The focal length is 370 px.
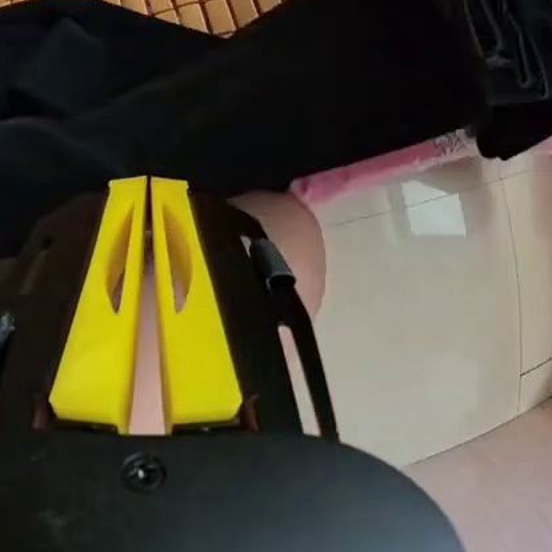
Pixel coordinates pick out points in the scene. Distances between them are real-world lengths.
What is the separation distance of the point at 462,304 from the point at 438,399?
22.5 cm

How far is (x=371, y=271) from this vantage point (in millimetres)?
829

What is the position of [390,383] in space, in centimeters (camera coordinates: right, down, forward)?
(26.8, 24.8, 86.9)

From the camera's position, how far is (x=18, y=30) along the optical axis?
0.729ft

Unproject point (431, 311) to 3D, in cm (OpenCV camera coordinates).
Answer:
(35.7, 9.1, 86.0)

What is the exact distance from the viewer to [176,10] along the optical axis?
247mm

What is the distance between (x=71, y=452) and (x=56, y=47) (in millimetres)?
315

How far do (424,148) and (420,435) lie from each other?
80.1 cm

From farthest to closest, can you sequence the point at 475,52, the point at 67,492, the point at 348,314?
the point at 348,314 > the point at 475,52 > the point at 67,492

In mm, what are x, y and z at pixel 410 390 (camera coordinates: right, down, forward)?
(321, 270, 878)

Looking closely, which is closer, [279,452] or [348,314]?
[279,452]

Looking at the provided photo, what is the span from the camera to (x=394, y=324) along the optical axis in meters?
0.853

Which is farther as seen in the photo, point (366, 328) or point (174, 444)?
point (366, 328)

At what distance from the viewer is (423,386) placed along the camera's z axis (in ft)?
2.888

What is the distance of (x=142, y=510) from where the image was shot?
4.6 cm

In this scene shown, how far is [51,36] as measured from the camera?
0.226 meters

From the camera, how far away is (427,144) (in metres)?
0.308

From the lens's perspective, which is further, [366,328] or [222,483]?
[366,328]

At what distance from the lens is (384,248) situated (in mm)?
826

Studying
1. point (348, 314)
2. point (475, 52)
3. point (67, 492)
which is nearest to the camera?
point (67, 492)

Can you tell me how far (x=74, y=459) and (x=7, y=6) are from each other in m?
0.377

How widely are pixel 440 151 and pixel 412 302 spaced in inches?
22.91

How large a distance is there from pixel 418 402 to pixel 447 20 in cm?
84.3
